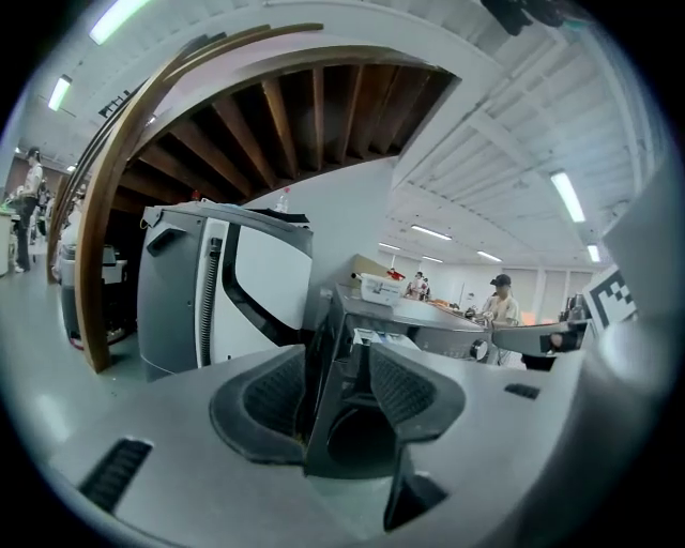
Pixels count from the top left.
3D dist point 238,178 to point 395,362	170.2 centimeters
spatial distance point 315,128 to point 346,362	144.8 centimeters
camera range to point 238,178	118.4 centimeters
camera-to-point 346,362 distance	38.4 centimeters
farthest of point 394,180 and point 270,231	point 394,180
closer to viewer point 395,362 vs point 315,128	point 395,362
